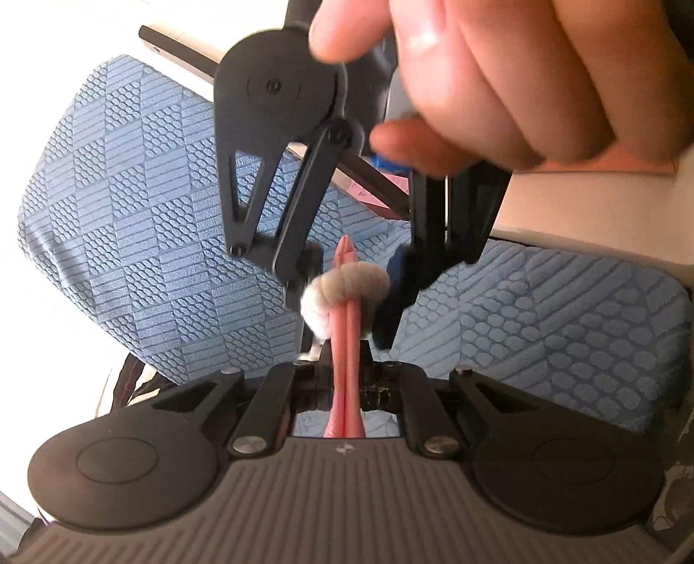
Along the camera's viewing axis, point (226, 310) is 0.412 m out.
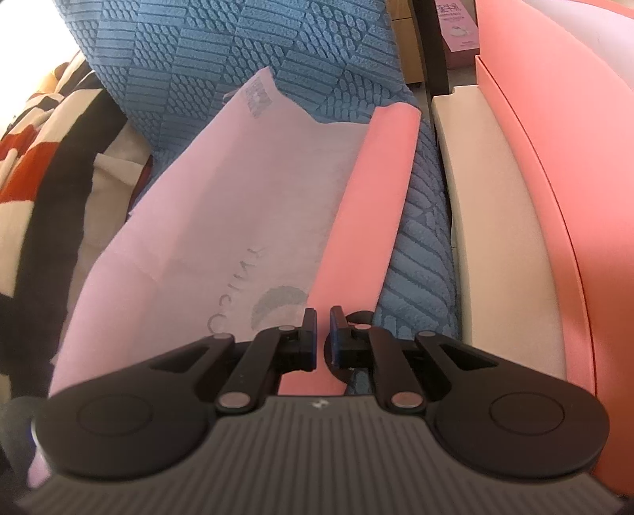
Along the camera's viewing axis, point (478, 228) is 0.176 m out.
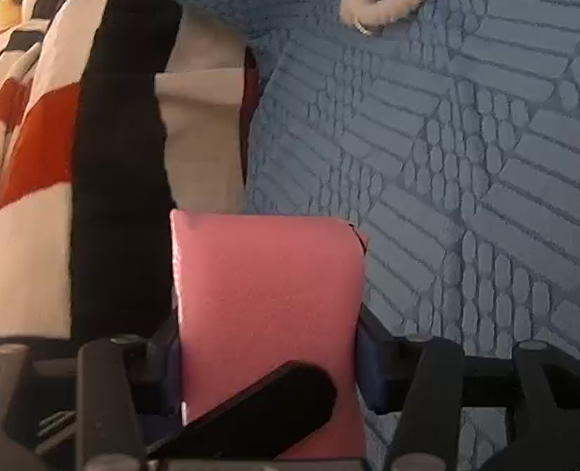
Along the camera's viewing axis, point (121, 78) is 0.375 m out.
